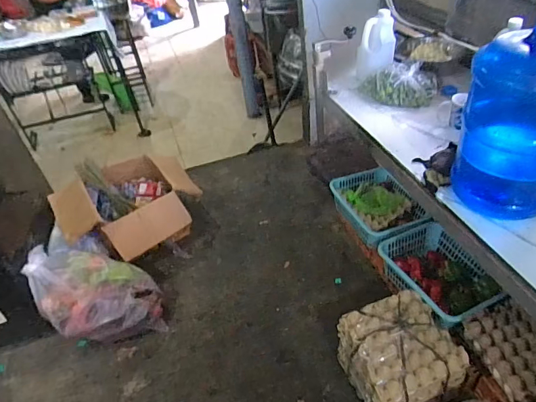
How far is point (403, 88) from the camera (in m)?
1.423
